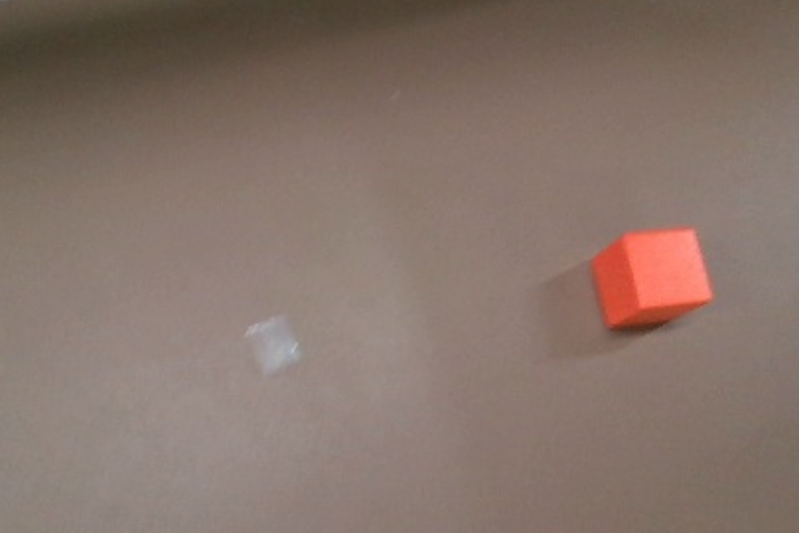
Query: How wide should I open the fingers to get around the red block at (653, 275), in inches? Just the number.
Result: 2.6
Query: camera to the red block at (653, 275) distance pls
Answer in inches. Just the number.
Result: 18.6
